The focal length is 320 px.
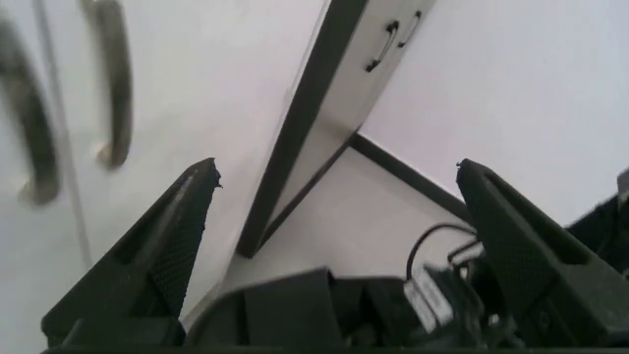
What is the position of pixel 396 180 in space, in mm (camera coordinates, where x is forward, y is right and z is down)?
(1307, 340, -5)

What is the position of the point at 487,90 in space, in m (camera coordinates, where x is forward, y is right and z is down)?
(1.032, 0.569, -0.296)

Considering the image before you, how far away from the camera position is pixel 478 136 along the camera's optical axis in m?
1.120

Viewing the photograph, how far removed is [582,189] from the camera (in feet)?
3.568

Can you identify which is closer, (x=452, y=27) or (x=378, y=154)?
(x=452, y=27)

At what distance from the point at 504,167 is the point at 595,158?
256 mm

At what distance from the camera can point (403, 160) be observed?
50.30 inches

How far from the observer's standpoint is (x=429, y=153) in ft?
4.009

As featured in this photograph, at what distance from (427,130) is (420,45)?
0.300 meters

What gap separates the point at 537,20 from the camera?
2.921ft

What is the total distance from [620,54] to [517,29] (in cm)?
27.3

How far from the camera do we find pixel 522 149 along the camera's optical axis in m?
1.090

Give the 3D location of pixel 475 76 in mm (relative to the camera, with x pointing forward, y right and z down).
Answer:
(1022, 522, -341)

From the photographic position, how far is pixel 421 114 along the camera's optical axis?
1.153m

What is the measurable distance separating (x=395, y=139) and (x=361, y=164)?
6.54 inches

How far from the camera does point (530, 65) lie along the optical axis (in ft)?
3.127

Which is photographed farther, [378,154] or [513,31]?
[378,154]

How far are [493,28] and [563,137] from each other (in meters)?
0.424

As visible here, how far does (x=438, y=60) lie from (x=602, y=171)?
2.133ft

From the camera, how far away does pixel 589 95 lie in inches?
36.97
